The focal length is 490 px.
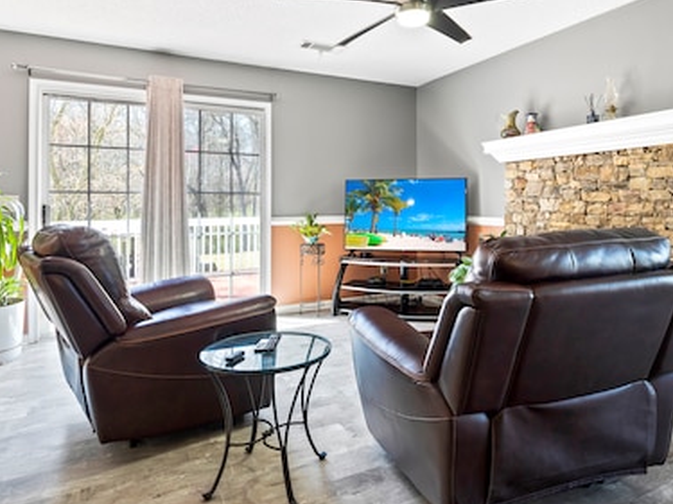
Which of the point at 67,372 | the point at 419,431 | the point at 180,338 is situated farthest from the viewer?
the point at 67,372

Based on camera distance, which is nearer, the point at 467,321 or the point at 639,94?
the point at 467,321

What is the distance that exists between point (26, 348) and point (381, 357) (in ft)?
11.0

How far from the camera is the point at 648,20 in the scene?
9.70 ft

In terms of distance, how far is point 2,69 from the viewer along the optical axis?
403 cm

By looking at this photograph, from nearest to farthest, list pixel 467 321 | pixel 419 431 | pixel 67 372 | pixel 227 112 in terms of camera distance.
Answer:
pixel 467 321 < pixel 419 431 < pixel 67 372 < pixel 227 112

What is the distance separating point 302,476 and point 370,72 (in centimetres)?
397

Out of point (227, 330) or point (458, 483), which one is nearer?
point (458, 483)

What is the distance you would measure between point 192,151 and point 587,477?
408cm

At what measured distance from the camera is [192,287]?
10.9ft

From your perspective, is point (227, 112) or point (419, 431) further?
point (227, 112)

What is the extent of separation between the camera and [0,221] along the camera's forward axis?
3705 millimetres

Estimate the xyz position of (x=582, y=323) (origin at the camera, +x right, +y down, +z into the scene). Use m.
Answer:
(0.79, 0.23, 1.54)

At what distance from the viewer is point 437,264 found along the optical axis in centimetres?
450

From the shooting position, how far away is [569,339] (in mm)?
1553

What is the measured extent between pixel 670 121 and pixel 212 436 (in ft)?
10.1

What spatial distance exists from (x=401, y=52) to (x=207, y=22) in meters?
1.67

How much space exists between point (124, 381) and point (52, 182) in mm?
2701

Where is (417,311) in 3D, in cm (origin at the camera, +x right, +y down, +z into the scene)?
(78, 54, 463)

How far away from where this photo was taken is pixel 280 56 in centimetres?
449

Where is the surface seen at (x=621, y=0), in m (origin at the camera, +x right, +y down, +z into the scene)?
(1.95, -1.71, 3.03)

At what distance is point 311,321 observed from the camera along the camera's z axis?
4761 millimetres

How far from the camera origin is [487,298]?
1.42 meters
